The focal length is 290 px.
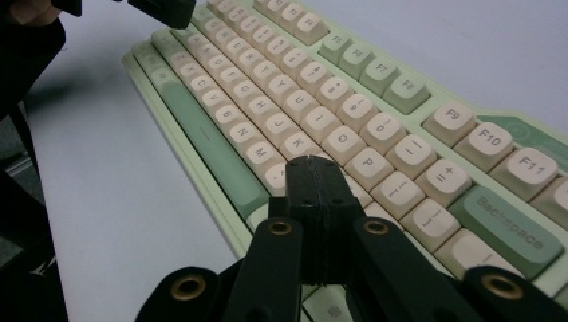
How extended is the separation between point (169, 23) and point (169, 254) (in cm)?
14.9

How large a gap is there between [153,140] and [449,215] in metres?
0.20

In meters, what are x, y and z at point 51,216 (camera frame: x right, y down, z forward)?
(-0.158, 0.038, 0.197)

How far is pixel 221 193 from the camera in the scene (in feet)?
0.51

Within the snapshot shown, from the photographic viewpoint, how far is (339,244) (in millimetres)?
74

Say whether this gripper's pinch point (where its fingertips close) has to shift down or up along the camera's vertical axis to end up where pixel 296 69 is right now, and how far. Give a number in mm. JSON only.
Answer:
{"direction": "up", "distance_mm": 65}

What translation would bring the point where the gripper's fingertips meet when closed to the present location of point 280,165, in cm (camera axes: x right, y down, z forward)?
(-1.0, -0.4, 4.1)

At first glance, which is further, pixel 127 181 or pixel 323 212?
pixel 127 181

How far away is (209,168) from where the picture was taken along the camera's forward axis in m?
0.17

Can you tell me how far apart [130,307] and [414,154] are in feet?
0.55

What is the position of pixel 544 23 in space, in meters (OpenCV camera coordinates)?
(0.193, -0.101, 0.214)

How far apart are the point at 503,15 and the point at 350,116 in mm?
177

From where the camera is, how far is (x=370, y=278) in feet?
0.18

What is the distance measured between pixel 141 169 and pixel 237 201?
97 mm

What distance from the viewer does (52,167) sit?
222 millimetres

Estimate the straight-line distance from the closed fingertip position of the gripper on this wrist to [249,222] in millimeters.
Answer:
45

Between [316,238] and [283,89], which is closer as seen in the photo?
[316,238]

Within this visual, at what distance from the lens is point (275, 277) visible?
0.170 feet

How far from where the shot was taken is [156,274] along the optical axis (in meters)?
0.16

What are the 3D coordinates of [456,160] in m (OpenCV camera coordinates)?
(0.082, 0.000, 0.137)

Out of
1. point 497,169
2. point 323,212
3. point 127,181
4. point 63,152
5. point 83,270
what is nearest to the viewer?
point 323,212

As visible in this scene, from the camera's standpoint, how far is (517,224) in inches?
4.46

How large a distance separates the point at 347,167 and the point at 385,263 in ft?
0.32

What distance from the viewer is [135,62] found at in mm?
236

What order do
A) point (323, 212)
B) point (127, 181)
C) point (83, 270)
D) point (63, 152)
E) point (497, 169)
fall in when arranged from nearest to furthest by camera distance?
point (323, 212) → point (497, 169) → point (83, 270) → point (127, 181) → point (63, 152)

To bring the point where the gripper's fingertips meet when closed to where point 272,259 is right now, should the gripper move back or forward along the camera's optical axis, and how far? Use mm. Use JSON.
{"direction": "back", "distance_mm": 56}

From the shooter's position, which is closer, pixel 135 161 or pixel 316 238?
pixel 316 238
